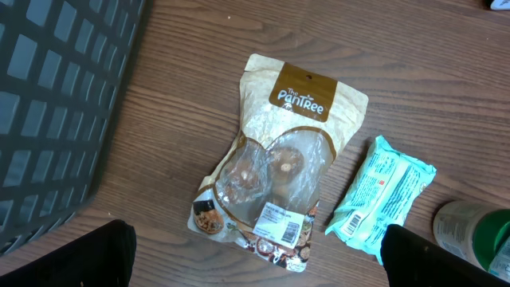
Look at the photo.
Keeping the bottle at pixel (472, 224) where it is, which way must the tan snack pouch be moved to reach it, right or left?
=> right
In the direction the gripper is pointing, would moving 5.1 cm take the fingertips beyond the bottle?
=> no
